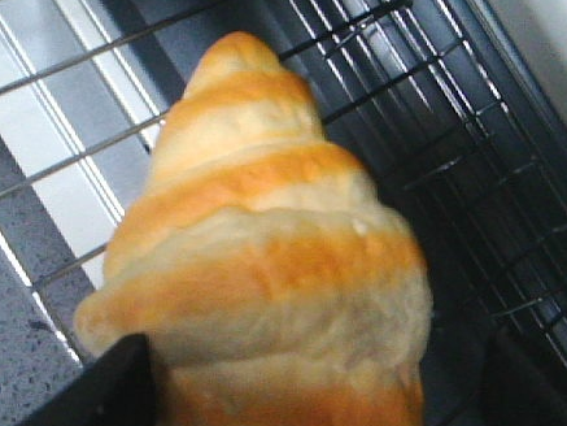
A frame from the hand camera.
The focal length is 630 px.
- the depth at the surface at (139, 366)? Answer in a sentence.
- The photo places the surface at (139, 366) at a depth of 10.3 cm.
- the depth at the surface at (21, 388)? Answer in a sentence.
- The photo places the surface at (21, 388) at a depth of 21.9 cm.
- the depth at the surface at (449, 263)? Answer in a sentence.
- The photo places the surface at (449, 263) at a depth of 25.5 cm.
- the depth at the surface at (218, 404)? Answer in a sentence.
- The photo places the surface at (218, 404) at a depth of 12.0 cm.
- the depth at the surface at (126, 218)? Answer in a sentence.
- The photo places the surface at (126, 218) at a depth of 14.7 cm.
